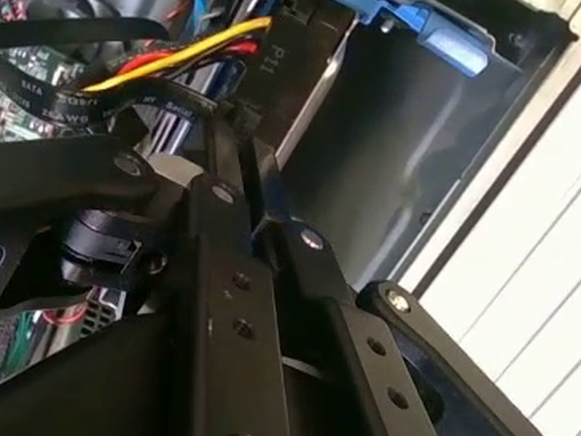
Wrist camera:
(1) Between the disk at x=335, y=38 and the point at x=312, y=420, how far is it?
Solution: 10.2 cm.
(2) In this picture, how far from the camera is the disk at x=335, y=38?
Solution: 15.7 cm.
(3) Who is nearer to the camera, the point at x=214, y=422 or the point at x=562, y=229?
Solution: The point at x=214, y=422.
